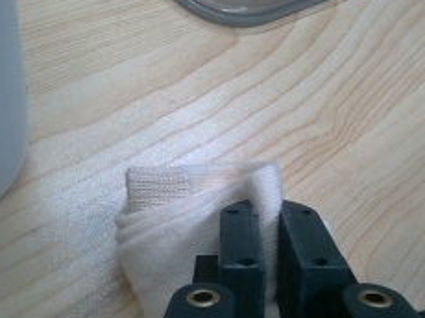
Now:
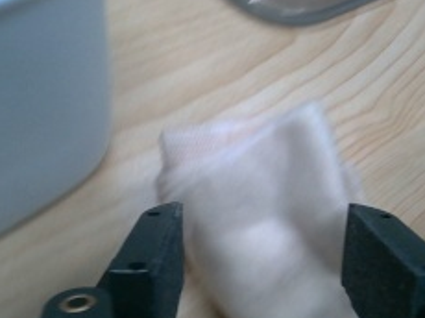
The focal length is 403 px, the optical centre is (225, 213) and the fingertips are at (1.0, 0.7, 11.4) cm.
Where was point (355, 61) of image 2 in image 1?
[299, 69]
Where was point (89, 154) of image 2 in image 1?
[2, 172]
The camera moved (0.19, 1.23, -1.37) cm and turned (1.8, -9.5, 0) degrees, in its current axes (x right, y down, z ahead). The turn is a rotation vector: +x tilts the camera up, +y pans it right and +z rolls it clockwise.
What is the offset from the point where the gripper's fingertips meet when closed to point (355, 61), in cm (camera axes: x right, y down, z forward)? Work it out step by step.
In image 1: (299, 69)
Lens distortion: small
Corrected for the turn = (299, 69) rotated by (-1.8, 9.5, 0) degrees = (370, 77)
Shift in y = 77 − 61 = 16 px
Pixels from centre = 77 − 213 = -136 px
Depth = (focal length × move down − pixels from centre × move ahead) / shift = (403 × 1.23 − (-136) × (-1.37)) / 16 = (495.69 − 186.32) / 16 = 309.37 / 16 = 19.3 cm
Right of the camera = (x − centre x) × depth / focal length = (355 − 225) × 19.3 / 403 = 6.2 cm
Down from the camera = (y − centre y) × depth / focal length = (61 − 213) × 19.3 / 403 = -7.3 cm
From the fingertips = (right, down, depth) − fingertips = (6.2, -7.3, 19.3) − (1.0, 0.7, 11.4) = (5.2, -8.0, 7.9) cm
Would closing now pinch that exact spot? no
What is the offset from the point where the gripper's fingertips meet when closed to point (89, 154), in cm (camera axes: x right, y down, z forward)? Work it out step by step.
In image 1: (2, 172)
Lens distortion: small
Corrected for the turn = (2, 172) rotated by (-1.8, 9.5, 0) degrees = (83, 187)
Shift in y = 187 − 154 = 33 px
Pixels from centre = 187 − 213 = -26 px
Depth = (focal length × move down − pixels from centre × move ahead) / shift = (403 × 1.23 − (-26) × (-1.37)) / 33 = (495.69 − 35.62) / 33 = 460.07 / 33 = 13.9 cm
Right of the camera = (x − centre x) × depth / focal length = (89 − 225) × 13.9 / 403 = -4.7 cm
Down from the camera = (y − centre y) × depth / focal length = (154 − 213) × 13.9 / 403 = -2.0 cm
From the fingertips = (right, down, depth) − fingertips = (-4.7, -2.0, 13.9) − (1.0, 0.7, 11.4) = (-5.7, -2.7, 2.5) cm
Would closing now pinch that exact spot? no
